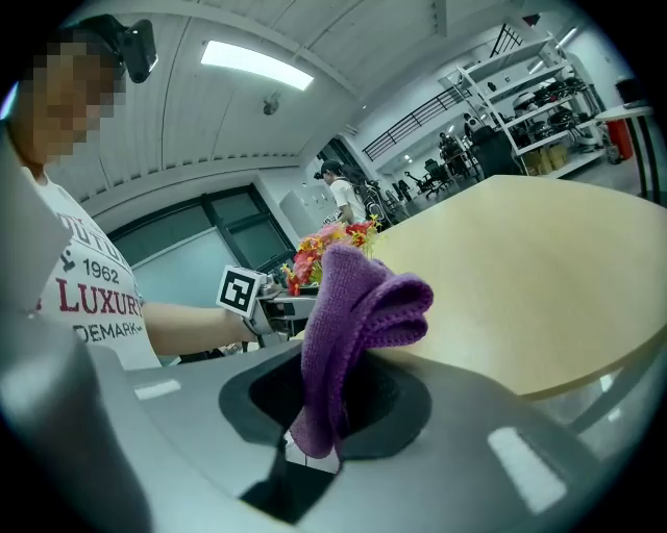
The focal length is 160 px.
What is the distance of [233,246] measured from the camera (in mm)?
2221

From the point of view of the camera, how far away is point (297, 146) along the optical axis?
287.5cm

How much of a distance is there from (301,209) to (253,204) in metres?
1.165

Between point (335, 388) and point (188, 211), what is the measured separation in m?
3.086

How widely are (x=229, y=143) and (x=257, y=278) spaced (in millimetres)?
2801

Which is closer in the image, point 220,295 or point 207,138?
point 220,295

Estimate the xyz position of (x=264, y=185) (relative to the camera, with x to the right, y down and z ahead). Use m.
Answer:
(-1.190, -1.422, 2.535)

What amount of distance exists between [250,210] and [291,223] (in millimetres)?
890

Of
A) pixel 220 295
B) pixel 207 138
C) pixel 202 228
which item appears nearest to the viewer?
pixel 220 295

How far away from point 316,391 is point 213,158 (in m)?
3.054

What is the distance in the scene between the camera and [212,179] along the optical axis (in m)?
1.882

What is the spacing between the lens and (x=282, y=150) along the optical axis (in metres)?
2.745

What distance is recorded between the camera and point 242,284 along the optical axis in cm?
21.9

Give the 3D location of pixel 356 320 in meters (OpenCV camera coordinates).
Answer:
(0.014, 0.029, 0.080)

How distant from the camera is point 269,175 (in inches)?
104.58

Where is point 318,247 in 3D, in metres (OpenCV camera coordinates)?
(-0.016, -0.024, 0.212)

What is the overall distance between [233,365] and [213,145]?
2.837 metres

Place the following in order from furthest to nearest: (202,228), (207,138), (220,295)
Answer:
(202,228) > (207,138) > (220,295)

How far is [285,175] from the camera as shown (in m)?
2.926

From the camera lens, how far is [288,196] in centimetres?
237.0

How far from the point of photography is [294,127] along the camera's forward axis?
227.3cm

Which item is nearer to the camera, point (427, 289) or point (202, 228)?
point (427, 289)

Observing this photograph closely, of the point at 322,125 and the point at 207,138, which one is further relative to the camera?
the point at 322,125
